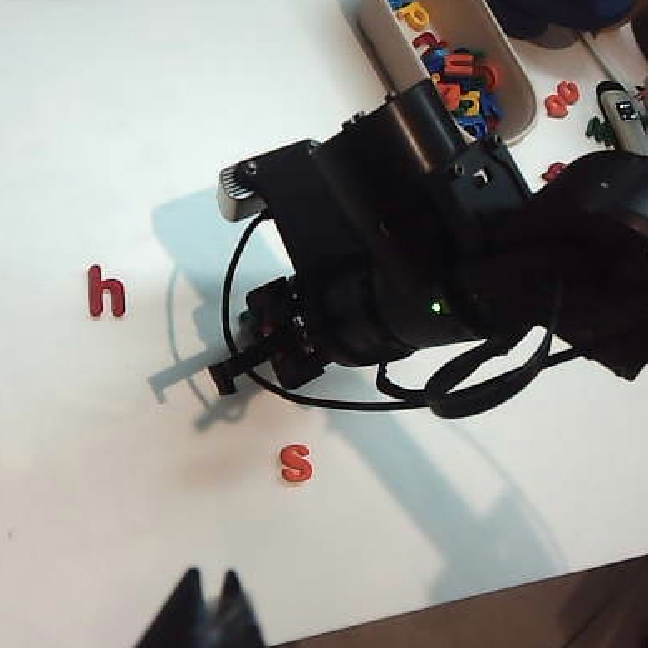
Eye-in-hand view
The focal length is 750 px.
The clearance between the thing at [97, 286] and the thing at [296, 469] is 13.2 cm.
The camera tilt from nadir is 34 deg.
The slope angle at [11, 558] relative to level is 0 deg.
